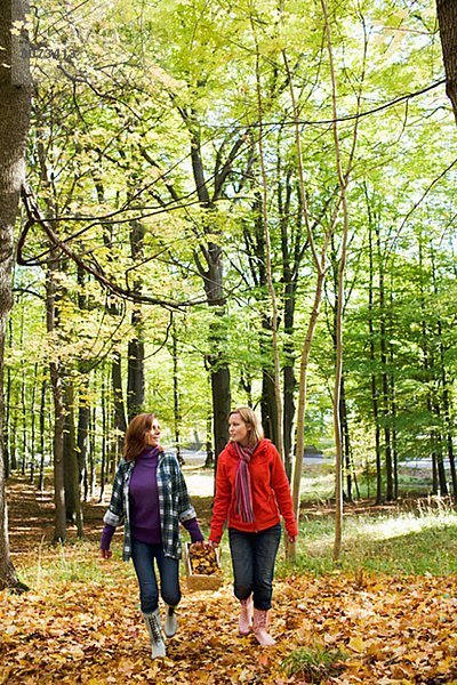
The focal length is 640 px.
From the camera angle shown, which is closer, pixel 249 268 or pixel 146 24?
pixel 146 24

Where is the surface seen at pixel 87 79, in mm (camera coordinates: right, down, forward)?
(-1598, -2982, 7238)

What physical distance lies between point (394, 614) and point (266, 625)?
1164mm

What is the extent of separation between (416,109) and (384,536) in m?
7.86

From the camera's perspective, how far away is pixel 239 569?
15.5 feet

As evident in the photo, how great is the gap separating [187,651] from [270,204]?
40.1ft

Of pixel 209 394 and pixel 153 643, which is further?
pixel 209 394

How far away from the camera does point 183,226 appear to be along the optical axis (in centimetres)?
971

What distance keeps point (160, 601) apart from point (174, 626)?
185 centimetres

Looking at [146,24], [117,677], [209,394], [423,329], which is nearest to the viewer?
[117,677]

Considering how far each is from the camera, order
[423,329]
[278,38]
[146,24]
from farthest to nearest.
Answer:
[423,329], [146,24], [278,38]

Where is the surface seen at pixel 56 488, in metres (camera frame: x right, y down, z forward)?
(-3.62, 3.07, 13.47)

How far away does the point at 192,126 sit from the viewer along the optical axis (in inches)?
460

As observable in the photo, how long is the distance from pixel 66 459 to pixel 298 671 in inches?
749

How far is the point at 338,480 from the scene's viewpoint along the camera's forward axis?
818cm

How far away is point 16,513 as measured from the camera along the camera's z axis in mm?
20406

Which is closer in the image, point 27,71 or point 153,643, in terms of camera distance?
point 153,643

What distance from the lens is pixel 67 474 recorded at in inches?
725

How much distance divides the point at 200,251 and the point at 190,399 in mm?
11443

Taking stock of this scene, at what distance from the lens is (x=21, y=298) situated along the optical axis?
2350 cm

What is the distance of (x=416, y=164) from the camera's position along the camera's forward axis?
1447cm

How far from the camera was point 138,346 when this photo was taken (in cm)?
1844

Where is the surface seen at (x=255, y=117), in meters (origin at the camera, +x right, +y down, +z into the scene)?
(0.38, -3.18, 9.00)
